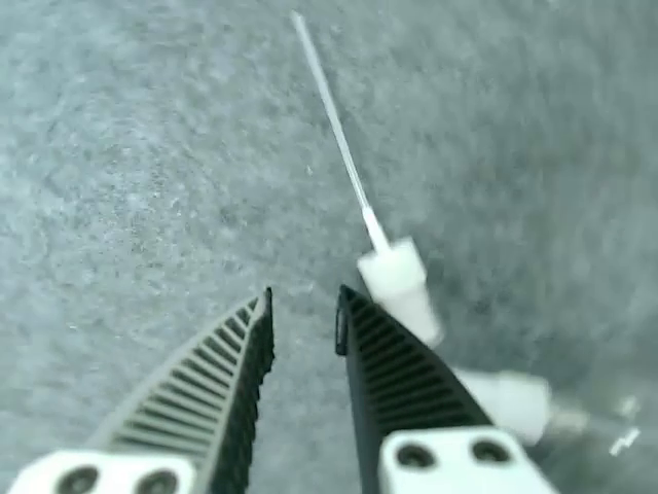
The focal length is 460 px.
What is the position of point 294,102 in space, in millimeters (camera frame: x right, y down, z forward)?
(-13, -57, 178)

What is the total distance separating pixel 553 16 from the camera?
7.03 inches

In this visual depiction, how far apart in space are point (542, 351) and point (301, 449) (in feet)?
0.335

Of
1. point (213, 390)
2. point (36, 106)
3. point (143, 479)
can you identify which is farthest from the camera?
point (36, 106)

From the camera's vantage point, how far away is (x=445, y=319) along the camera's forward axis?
18.2 centimetres

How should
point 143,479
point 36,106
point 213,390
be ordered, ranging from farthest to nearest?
point 36,106 → point 213,390 → point 143,479

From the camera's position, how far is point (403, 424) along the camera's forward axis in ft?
0.281

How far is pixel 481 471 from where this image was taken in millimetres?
70

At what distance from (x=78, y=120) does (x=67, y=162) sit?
0.64 inches

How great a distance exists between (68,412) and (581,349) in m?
0.202

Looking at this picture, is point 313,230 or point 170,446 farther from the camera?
point 313,230

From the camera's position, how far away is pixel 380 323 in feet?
0.378

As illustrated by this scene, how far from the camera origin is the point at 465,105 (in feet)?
0.588

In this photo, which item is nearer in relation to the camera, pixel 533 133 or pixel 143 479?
pixel 143 479

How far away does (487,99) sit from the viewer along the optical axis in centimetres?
17.9

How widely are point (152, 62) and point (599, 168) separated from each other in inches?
6.98

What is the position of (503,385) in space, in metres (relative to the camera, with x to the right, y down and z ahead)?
(0.067, 0.051, 0.178)

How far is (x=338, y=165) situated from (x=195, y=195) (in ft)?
0.185

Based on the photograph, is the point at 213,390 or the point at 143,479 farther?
the point at 213,390

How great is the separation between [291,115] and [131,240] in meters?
0.078

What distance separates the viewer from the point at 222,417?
8.6 cm

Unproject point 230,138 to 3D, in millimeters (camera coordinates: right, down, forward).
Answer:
(-38, -43, 179)

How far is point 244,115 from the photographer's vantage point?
0.178m
